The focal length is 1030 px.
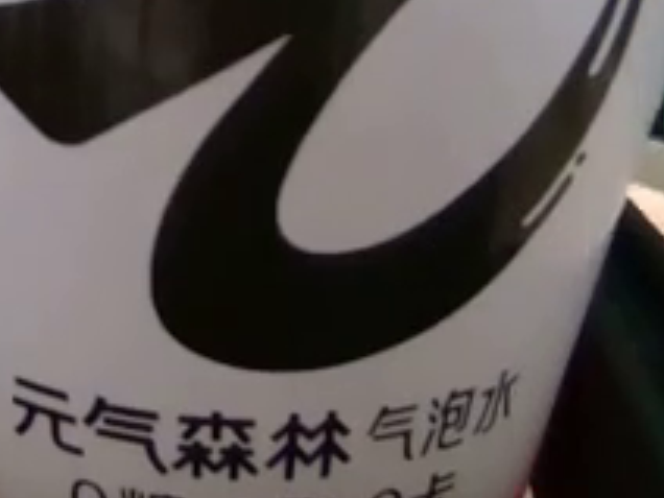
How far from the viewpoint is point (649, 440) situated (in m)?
0.083

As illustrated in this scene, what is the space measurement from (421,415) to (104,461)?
2.3 cm

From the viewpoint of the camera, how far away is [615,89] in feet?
0.234

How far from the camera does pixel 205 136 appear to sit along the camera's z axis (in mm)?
61

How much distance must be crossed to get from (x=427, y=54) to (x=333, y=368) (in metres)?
0.023

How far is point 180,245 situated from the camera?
0.065 metres

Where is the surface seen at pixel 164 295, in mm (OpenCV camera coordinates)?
(-11, 3, 67)

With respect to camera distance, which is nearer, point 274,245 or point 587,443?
point 274,245

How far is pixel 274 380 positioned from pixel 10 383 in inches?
0.76

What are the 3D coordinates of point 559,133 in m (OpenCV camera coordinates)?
(0.014, -0.008, 0.069)

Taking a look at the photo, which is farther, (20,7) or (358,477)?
(358,477)

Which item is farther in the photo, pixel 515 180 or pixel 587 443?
pixel 587 443

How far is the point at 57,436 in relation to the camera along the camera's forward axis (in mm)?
75

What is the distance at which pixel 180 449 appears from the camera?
0.074 m

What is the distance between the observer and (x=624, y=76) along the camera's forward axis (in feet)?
0.233

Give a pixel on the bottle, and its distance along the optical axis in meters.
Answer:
(267, 54), 0.059 meters

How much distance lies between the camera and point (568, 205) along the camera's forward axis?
7.5 cm
